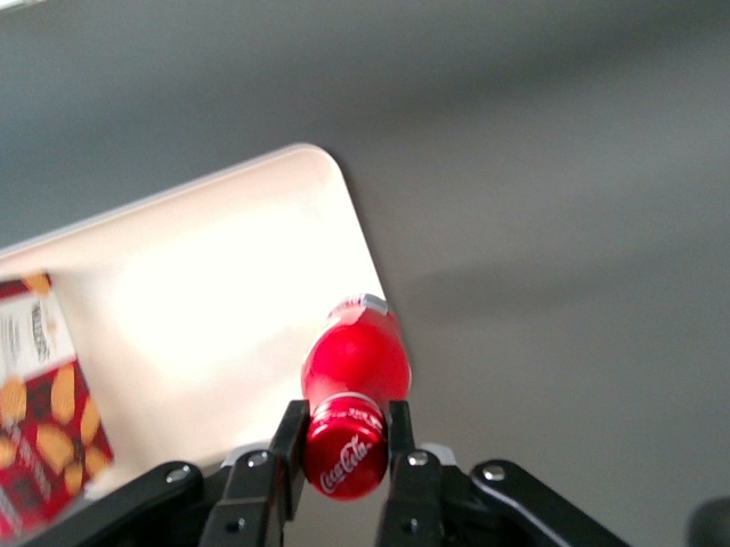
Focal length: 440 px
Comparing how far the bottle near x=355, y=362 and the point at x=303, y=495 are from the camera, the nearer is the bottle near x=355, y=362.
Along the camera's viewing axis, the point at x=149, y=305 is 0.430 metres out.
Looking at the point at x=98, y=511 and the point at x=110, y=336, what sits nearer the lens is the point at x=98, y=511.
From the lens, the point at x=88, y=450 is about 0.426 metres away.
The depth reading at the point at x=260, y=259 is 0.426 metres.
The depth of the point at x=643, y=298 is 0.442 metres.
